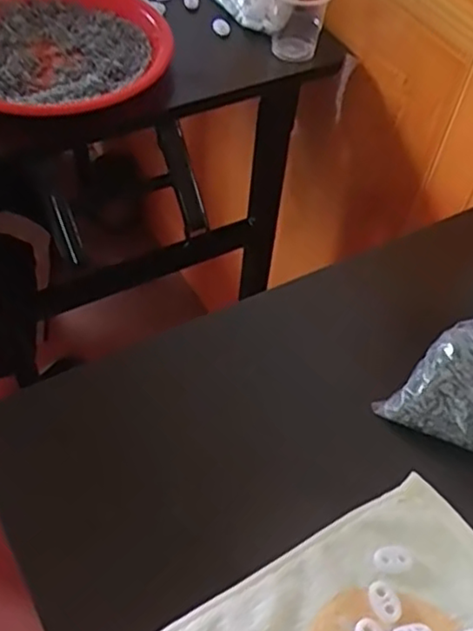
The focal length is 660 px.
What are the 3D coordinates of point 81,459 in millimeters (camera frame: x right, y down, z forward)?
(-114, 106, 479)

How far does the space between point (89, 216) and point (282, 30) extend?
0.90 meters

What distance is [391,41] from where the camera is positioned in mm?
703

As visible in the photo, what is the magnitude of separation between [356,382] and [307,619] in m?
0.25

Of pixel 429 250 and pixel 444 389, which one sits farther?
pixel 429 250

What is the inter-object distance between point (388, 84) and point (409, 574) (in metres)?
0.53

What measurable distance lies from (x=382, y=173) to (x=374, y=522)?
0.49 m

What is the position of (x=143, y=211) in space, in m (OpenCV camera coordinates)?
(-0.224, -0.250, 1.620)

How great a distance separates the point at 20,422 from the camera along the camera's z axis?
43.6 cm

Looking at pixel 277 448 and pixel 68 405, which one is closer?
pixel 68 405

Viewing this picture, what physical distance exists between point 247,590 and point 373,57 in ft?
1.91

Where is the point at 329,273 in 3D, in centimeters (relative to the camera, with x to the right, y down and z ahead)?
(7.5, -3.4, 53.6)

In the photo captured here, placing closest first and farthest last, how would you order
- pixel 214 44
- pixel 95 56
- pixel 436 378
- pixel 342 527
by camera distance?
pixel 342 527, pixel 436 378, pixel 95 56, pixel 214 44

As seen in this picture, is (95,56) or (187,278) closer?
(95,56)

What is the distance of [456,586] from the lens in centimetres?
36.6

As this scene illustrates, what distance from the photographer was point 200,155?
1222 mm

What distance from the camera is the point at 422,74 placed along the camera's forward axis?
679mm

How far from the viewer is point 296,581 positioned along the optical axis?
36.1 centimetres

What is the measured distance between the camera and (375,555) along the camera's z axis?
1.214ft

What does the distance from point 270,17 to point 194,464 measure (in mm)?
499

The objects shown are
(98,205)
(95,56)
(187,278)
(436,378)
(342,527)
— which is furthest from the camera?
(98,205)

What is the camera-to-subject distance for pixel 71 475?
1.576 feet

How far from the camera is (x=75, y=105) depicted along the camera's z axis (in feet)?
2.01
